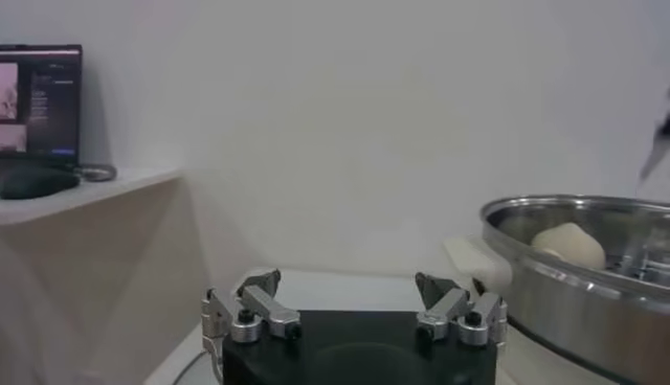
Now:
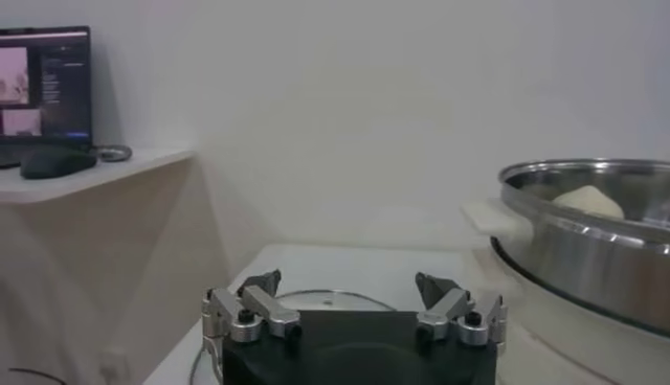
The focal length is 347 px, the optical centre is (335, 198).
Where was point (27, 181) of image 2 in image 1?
[6, 201]
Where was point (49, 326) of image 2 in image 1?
[22, 347]
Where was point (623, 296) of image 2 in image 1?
[600, 347]
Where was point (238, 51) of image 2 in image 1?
[229, 75]
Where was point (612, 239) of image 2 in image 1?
[589, 287]
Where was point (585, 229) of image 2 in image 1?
[563, 276]
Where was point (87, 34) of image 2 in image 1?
[79, 52]
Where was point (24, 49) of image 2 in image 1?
[15, 65]
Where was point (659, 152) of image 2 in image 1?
[641, 186]
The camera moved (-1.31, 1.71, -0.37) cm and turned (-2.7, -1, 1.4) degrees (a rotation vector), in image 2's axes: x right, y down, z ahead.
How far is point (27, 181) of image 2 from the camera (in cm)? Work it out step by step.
Match in image 1: (6, 201)
Lens distortion: small
Without the rotation = (6, 201) rotated by (2.7, 1, -1.4) degrees = (17, 193)
Disparity in y = 193 − 181 = 12 px
Pixels from centre = 193 − 198 = -5 px
Depth = (focal length × move down − pixels from centre × move ahead) ÷ disparity = (347 × 1.71 − (-5) × (-0.37)) ÷ 12 = (593.37 − 1.85) ÷ 12 = 591.52 ÷ 12 = 49.3 cm
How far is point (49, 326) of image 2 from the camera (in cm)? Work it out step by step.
Match in image 1: (22, 347)
Lens distortion: small
Without the rotation = (22, 347) rotated by (2.7, 1, -1.4) degrees = (42, 333)
Disparity in x = 42 − 49 = -7 px, too small to triangulate
Depth by eye ≈ 96.5 cm
